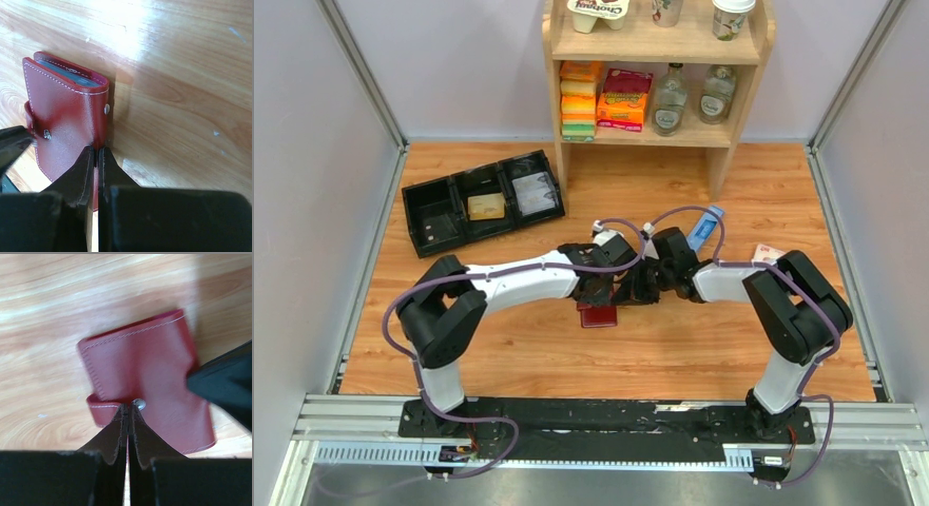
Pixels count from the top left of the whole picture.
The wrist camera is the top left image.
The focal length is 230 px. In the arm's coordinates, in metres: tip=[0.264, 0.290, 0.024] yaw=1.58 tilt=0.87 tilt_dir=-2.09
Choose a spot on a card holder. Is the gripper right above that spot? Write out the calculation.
Card holder: at (62, 111)
Going straight down, the gripper lands at: (100, 144)
Error right in the picture ≈ -0.014 m
Error up in the picture ≈ 0.027 m
Picture right, in the arm's axes = (cos(yaw), sin(yaw)) = (cos(1.58), sin(1.58)) = (-0.009, 1.000)
Picture up, in the arm's axes = (-sin(yaw), cos(yaw)) = (-1.000, -0.009)
Move = error right · picture right + error up · picture up = -0.014 · (-0.009, 1.000) + 0.027 · (-1.000, -0.009) = (-0.027, -0.014) m
Target = tip + move = (0.264, 0.290) + (-0.027, -0.014) = (0.237, 0.276) m
Distance to move = √((-0.027)² + (-0.014)²) = 0.030 m
Lined up (within 0.02 m)? 0.030 ≥ 0.02, so no
